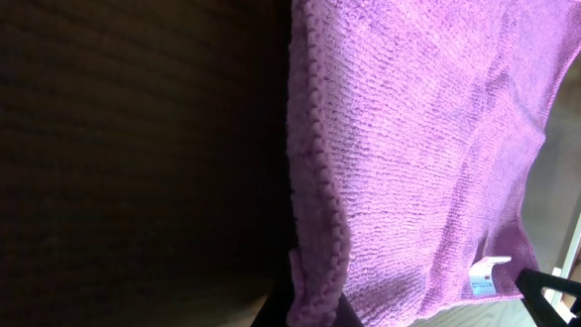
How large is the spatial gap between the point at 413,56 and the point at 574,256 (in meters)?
1.155

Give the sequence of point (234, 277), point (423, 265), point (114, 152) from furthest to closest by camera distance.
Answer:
1. point (423, 265)
2. point (234, 277)
3. point (114, 152)

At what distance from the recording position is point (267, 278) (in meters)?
0.096

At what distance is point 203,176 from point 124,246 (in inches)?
0.85

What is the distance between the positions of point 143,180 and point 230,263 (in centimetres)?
3.3

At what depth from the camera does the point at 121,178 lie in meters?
0.063

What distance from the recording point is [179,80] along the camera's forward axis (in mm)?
66

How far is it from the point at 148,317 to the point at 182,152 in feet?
0.128

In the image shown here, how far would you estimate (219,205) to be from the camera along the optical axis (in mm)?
79

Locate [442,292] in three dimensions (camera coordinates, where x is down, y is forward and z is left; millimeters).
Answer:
(76, 183, -89)

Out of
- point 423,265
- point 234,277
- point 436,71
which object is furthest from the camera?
point 423,265

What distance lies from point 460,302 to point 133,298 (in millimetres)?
213

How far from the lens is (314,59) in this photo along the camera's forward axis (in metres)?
0.074

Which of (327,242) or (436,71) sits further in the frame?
(436,71)

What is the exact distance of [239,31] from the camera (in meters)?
0.072

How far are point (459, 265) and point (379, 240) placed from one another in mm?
105

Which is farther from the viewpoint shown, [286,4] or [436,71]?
[436,71]

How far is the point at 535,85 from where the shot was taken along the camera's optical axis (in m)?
0.228

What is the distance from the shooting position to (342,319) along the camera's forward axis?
6.2 centimetres

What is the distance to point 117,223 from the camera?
0.065 m

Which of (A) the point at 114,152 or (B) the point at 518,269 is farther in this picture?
(B) the point at 518,269

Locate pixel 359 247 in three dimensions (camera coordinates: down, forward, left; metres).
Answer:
(0.030, 0.115, -0.025)

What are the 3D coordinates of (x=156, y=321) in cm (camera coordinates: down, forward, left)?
(3.7, 7.5, 3.1)
